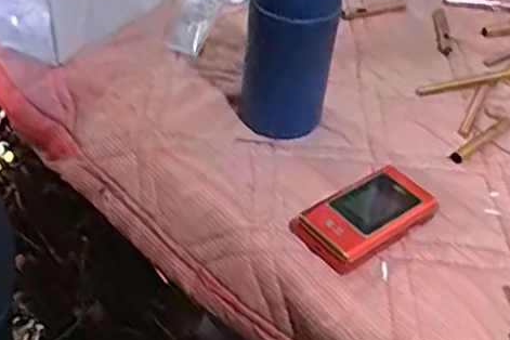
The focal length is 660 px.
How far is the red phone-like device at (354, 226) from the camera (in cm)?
50.2
